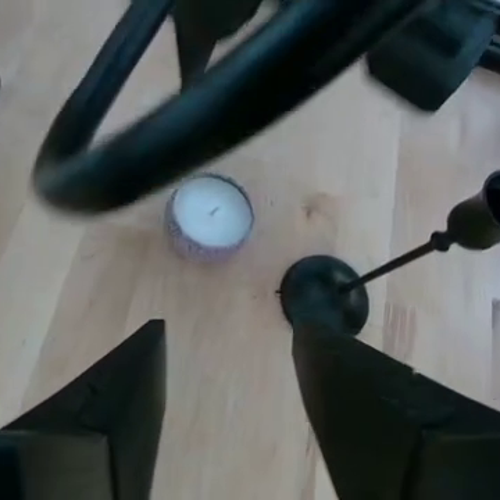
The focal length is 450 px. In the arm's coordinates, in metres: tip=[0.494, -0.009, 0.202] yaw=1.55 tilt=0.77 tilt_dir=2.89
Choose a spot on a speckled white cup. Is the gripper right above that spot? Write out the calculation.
Speckled white cup: pixel (202, 252)
Spot straight below the gripper: (136, 400)
Error right in the image ≈ 0.038 m
Error up in the image ≈ 0.096 m
Image right, in the arm's axes = (cos(yaw), sin(yaw)) = (cos(1.55), sin(1.55)) = (0.021, 1.000)
Image up, in the arm's axes = (-sin(yaw), cos(yaw)) = (-1.000, 0.021)
Move = error right × image right + error up × image up = 0.038 × (0.021, 1.000) + 0.096 × (-1.000, 0.021) = (-0.095, 0.040) m
Goal = tip + move = (0.494, -0.009) + (-0.095, 0.040) = (0.399, 0.031) m
Distance to move = √((-0.095)² + 0.040²) = 0.103 m
Lined up (within 0.02 m)? 0.103 ≥ 0.02, so no
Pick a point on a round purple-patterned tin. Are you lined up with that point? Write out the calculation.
Round purple-patterned tin: pixel (211, 215)
Spot straight below the gripper: (136, 400)
Error right in the image ≈ 0.042 m
Error up in the image ≈ 0.119 m
Image right, in the arm's axes = (cos(yaw), sin(yaw)) = (cos(1.55), sin(1.55)) = (0.021, 1.000)
Image up, in the arm's axes = (-sin(yaw), cos(yaw)) = (-1.000, 0.021)
Move = error right × image right + error up × image up = 0.042 × (0.021, 1.000) + 0.119 × (-1.000, 0.021) = (-0.118, 0.044) m
Goal = tip + move = (0.494, -0.009) + (-0.118, 0.044) = (0.376, 0.035) m
Distance to move = √((-0.118)² + 0.044²) = 0.126 m
Lined up (within 0.02 m)? 0.126 ≥ 0.02, so no
